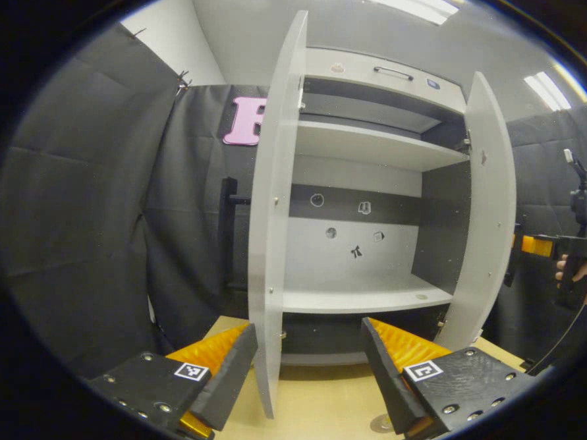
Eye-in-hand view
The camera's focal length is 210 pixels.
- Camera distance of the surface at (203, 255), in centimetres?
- I'd estimate 86.1 centimetres.
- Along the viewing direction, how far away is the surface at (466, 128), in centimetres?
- It's about 41.1 centimetres away.
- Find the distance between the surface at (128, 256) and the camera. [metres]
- Depth: 0.665 metres.
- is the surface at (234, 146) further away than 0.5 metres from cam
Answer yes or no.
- Yes.
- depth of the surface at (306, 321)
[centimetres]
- Roughly 69.2 centimetres from the viewpoint.
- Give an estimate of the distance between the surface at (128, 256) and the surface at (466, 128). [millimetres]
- They're about 1317 millimetres apart.
